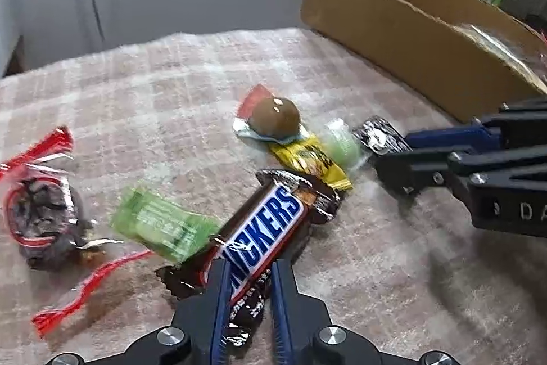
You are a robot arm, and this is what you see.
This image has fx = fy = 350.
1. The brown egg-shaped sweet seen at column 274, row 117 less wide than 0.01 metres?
nope
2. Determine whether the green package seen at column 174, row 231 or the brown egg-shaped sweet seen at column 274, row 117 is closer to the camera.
The green package is nearer the lens.
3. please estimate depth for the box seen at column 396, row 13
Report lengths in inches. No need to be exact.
Approximately 8 inches.
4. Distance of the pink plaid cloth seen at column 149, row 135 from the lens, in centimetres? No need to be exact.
Close to 18 centimetres.
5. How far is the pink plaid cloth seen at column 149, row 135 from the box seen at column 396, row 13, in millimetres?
180 millimetres or so.
